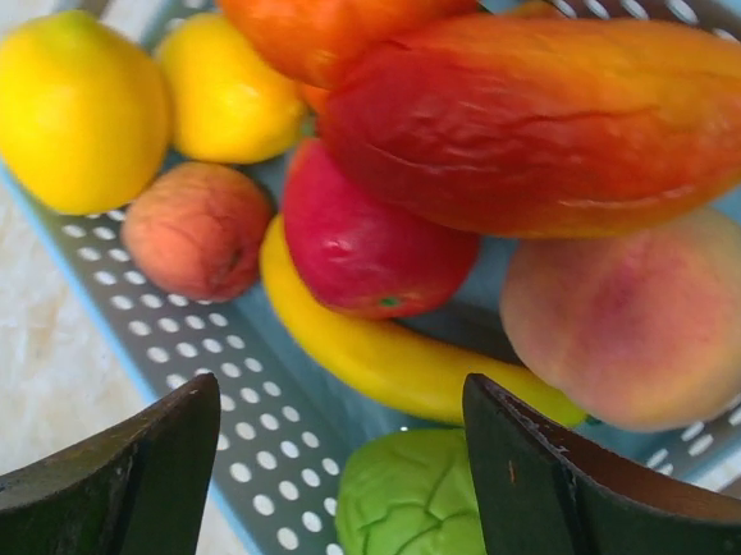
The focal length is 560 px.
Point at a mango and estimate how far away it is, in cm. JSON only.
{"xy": [582, 108], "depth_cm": 11.4}
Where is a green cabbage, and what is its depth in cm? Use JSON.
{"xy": [414, 523], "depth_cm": 18.0}
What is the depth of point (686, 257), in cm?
14.4
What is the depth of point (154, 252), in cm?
23.2
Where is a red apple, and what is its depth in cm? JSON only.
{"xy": [373, 250], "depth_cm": 17.9}
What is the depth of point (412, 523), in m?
0.180
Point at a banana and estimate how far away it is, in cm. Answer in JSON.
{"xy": [375, 357], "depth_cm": 21.5}
